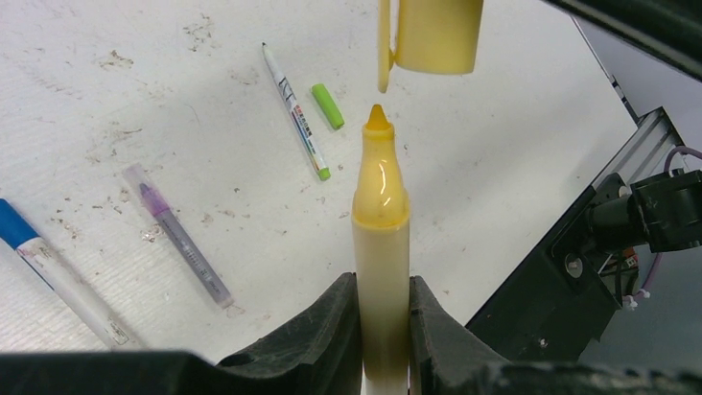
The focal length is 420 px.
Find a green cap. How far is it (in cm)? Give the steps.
Pixel: (320, 93)
Edges: (315, 84), (340, 127)
Size in pixels = √((340 - 315)² + (127 - 84)²) = 50 px
Physical size ≈ 4.5 cm
Distance from the camera = focal length · physical size / size in pixels = 420 · 4.5 / 50 = 37.8 cm
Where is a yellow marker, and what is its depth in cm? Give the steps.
Pixel: (379, 215)
Edges: (356, 262), (409, 262)
Size in pixels = 409 - 356 = 53 px
Physical size ≈ 1.3 cm
Distance from the camera = focal length · physical size / size in pixels = 420 · 1.3 / 53 = 10.3 cm
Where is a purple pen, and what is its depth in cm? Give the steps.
Pixel: (151, 197)
Edges: (129, 166), (227, 306)
Size in pixels = √((227 - 129)² + (306 - 166)²) = 171 px
Physical size ≈ 12.1 cm
Distance from the camera = focal length · physical size / size in pixels = 420 · 12.1 / 171 = 29.7 cm
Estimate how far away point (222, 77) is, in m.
0.345
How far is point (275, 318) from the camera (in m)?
0.324
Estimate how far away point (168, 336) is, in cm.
28.7
